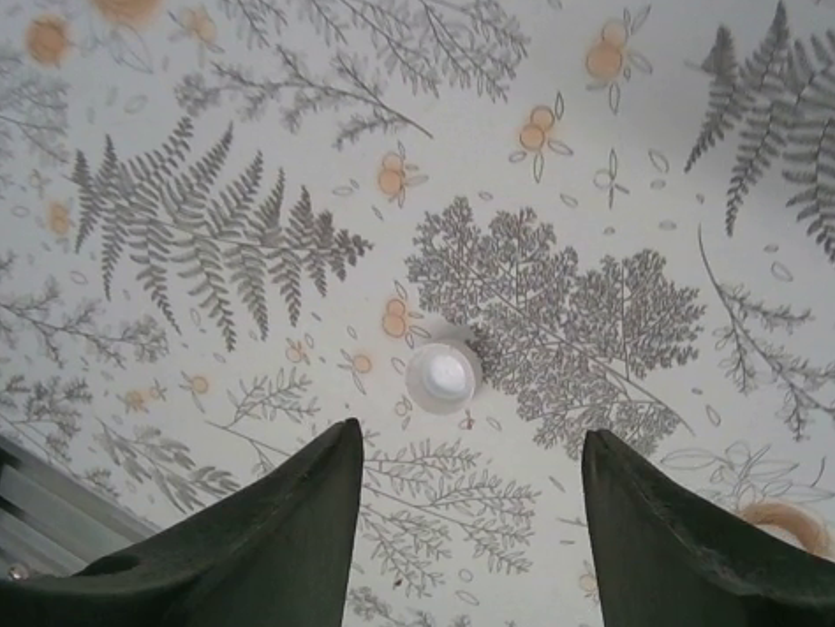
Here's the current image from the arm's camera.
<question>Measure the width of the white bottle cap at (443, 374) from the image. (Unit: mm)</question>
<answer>31</answer>
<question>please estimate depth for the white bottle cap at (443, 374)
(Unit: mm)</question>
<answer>277</answer>
